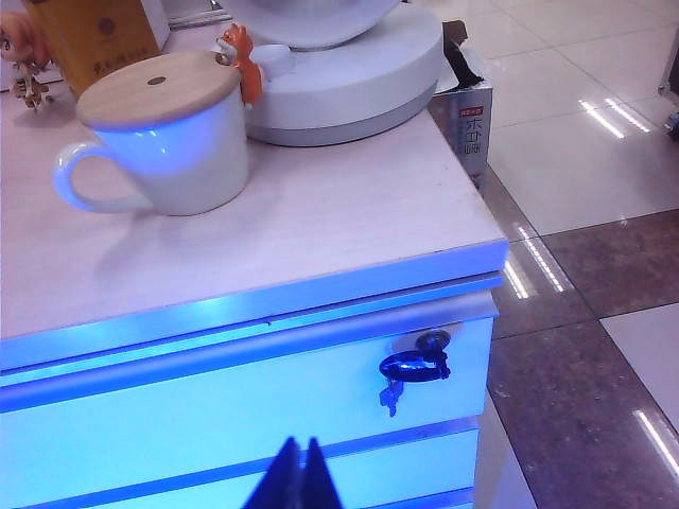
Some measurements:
Could you estimate how far the spot at pixel (x=183, y=422) is from the camera? (Unit: meters) Number only. -> 0.347
Which is closer to the camera if you compare the mug @ (x=171, y=148) and the drawer @ (x=213, y=415)? -> mug
Is the wooden lid @ (x=160, y=86) less than 0.38 m out from the lens? Answer yes or no. -> yes
Where along the depth axis is the spot at pixel (x=437, y=253), counting from the camera? (Unit: meters) Number only. -> 0.281
Q: distance between the mug @ (x=171, y=148) and the drawer @ (x=213, y=415)? (Unit: meters) Number only. -> 0.187
Checking: how far is the spot at pixel (x=204, y=440) from my camera right now? (Unit: meters) Number only. -> 0.366
Is distance camera to the spot at pixel (x=249, y=83) smaller than 0.8 m? Answer yes or no. -> yes
